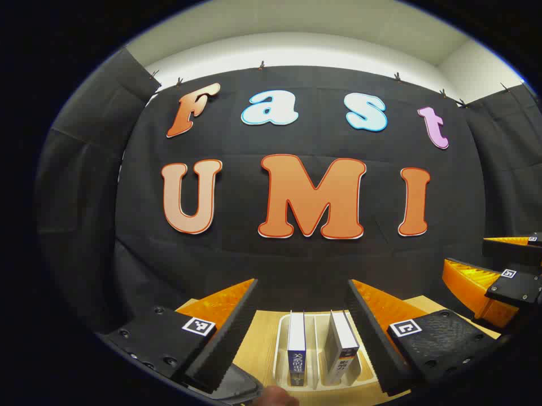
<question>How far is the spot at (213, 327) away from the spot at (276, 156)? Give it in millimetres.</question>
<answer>654 mm</answer>
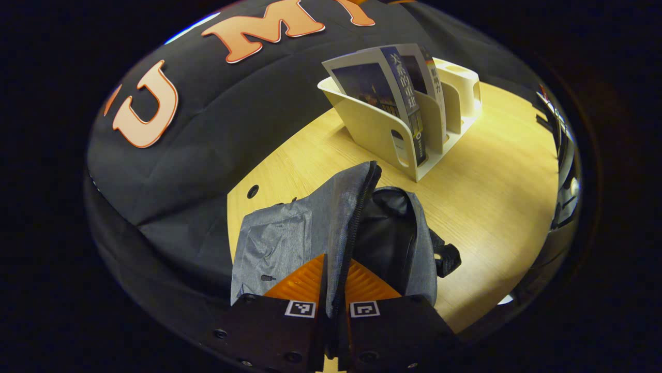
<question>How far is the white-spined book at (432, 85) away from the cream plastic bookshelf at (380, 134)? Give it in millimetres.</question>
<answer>150 mm</answer>
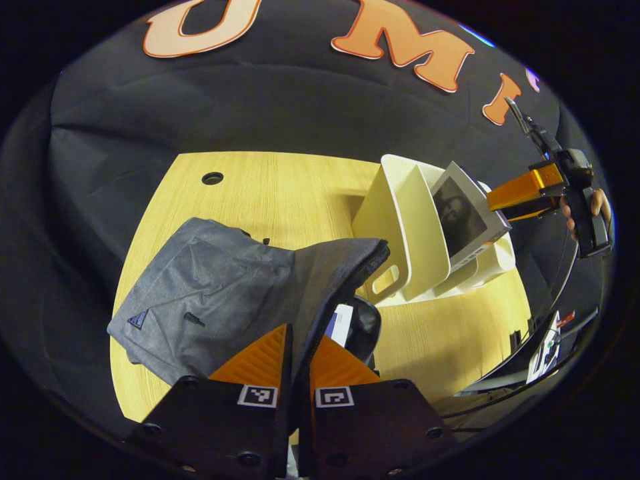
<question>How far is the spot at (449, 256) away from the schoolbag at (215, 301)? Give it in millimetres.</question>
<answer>408 mm</answer>
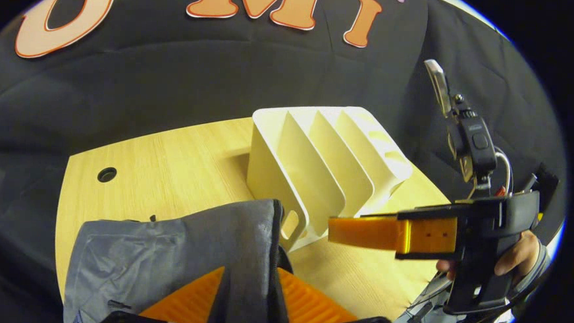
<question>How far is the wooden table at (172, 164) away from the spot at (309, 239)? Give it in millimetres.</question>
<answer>388 mm</answer>
